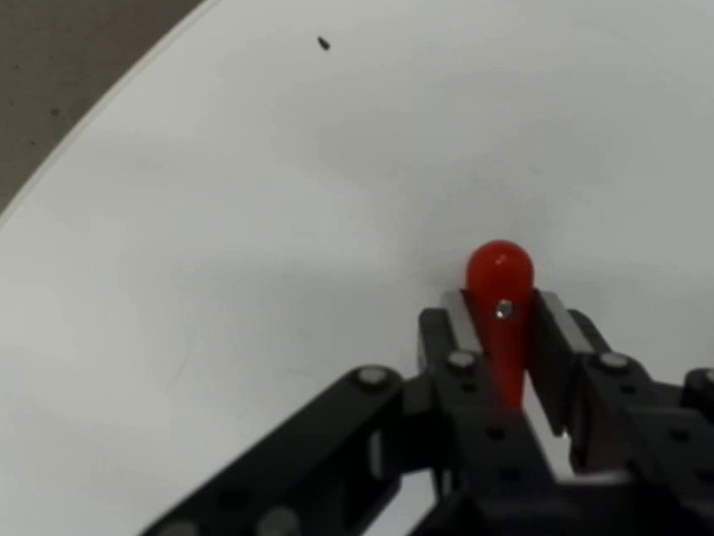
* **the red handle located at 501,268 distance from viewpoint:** 16 cm.
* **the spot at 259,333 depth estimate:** 19 cm.
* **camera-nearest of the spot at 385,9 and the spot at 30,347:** The spot at 385,9.
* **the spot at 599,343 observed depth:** 14 cm.
